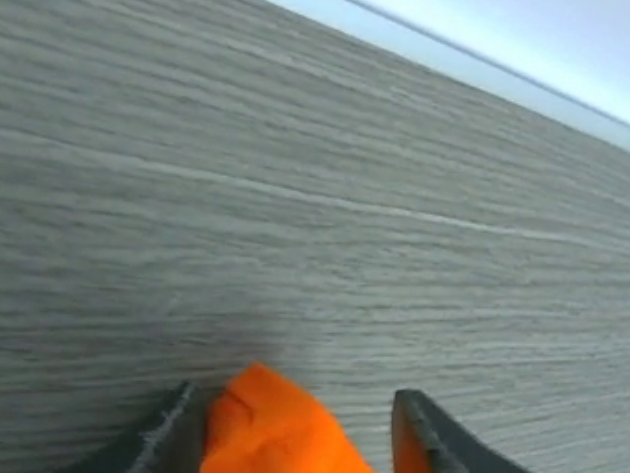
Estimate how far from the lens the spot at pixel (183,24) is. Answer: 15.9 centimetres
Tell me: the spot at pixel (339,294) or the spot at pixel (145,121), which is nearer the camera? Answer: The spot at pixel (145,121)
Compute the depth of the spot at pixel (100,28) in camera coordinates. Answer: 14.6 centimetres
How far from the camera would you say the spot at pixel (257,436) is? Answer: 14.9 centimetres
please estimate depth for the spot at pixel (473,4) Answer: 21.4 centimetres
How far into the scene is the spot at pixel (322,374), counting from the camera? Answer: 17.6 centimetres
